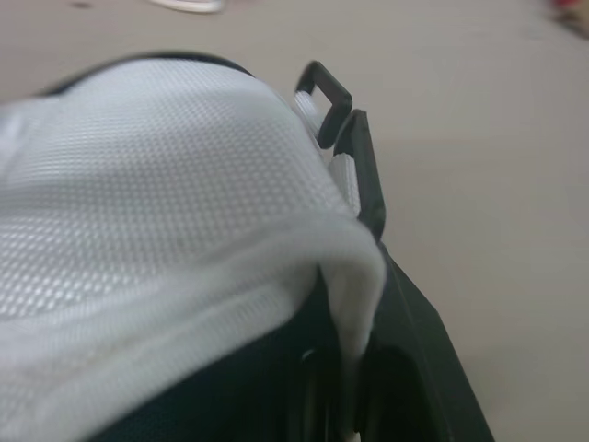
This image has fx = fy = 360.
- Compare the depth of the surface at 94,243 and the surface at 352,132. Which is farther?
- The surface at 352,132.
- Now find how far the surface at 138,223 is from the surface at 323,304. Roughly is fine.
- 0.03 meters.
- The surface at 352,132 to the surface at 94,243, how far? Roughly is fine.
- 0.06 meters.
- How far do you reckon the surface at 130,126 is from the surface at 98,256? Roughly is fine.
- 0.03 meters.
